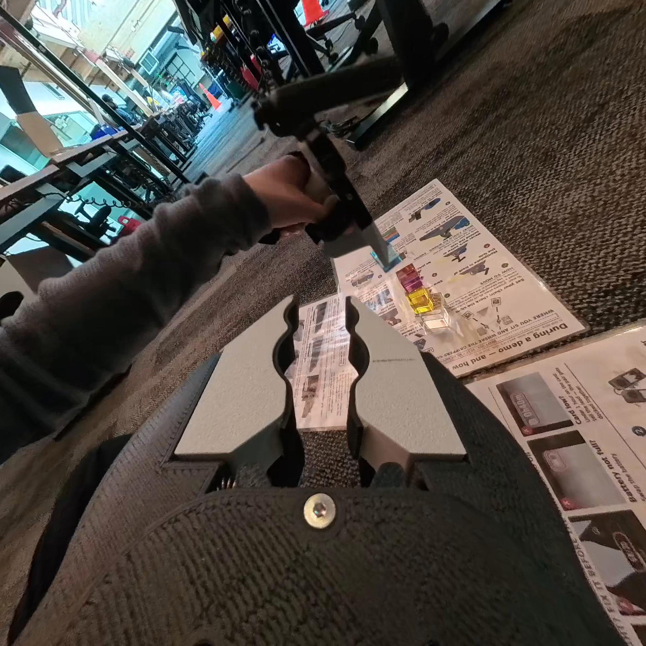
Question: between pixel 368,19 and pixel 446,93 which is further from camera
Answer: Pixel 368,19 is more distant.

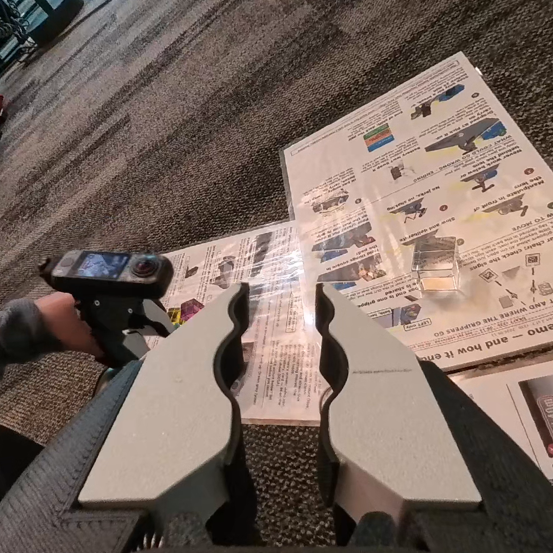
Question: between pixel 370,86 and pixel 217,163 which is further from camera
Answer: Pixel 217,163 is more distant.

